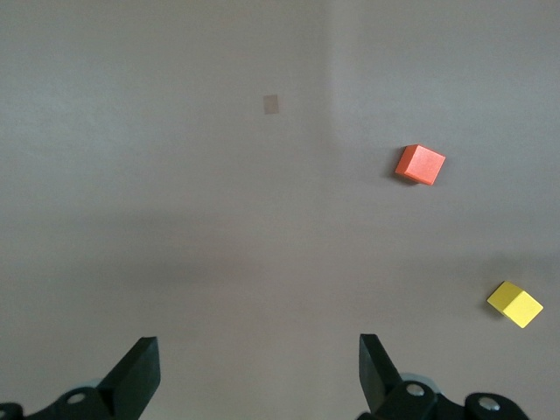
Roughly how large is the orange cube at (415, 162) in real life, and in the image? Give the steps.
Physical size: about 5.8 cm
Opposite edges: (402, 156), (437, 172)
Size in the image = sqrt((437 - 402)^2 + (172 - 156)^2) = 38 px
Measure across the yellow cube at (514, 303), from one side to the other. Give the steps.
Physical size: about 5.1 cm
Opposite edges: (505, 315), (525, 291)
Size in the image = sqrt((525 - 505)^2 + (315 - 291)^2) = 31 px
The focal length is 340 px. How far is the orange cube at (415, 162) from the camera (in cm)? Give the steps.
Depth = focal length * physical size / size in the image = 340 * 5.8 / 38 = 51.9 cm
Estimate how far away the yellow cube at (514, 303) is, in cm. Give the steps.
Depth = focal length * physical size / size in the image = 340 * 5.1 / 31 = 55.9 cm
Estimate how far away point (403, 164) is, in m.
0.54
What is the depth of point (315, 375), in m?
0.62
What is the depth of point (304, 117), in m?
0.55
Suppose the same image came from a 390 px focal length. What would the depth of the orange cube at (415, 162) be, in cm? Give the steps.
Depth = focal length * physical size / size in the image = 390 * 5.8 / 38 = 59.5 cm
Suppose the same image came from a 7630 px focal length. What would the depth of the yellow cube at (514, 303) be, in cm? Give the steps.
Depth = focal length * physical size / size in the image = 7630 * 5.1 / 31 = 1255.3 cm
